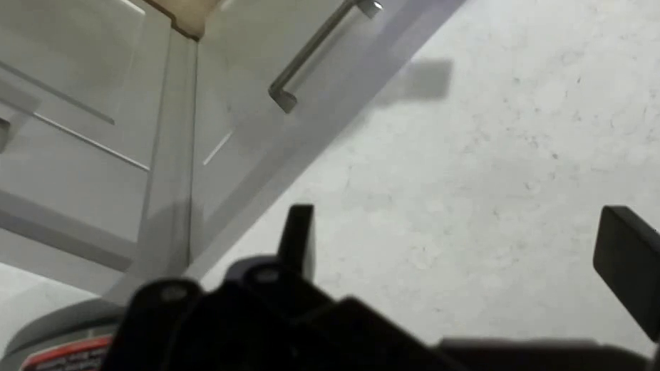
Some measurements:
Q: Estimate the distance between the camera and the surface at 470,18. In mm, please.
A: Looks like 365 millimetres.
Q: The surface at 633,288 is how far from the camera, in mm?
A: Roughly 136 millimetres from the viewpoint.
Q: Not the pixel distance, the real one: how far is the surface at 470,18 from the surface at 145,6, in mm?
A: 927 millimetres
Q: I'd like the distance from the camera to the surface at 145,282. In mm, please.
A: I'd say 503 millimetres.
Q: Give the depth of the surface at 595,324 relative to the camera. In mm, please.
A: Somewhere near 651 millimetres.
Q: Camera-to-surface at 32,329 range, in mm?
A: Roughly 448 millimetres from the viewpoint.
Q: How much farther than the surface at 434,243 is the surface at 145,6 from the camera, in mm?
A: Close to 615 millimetres.
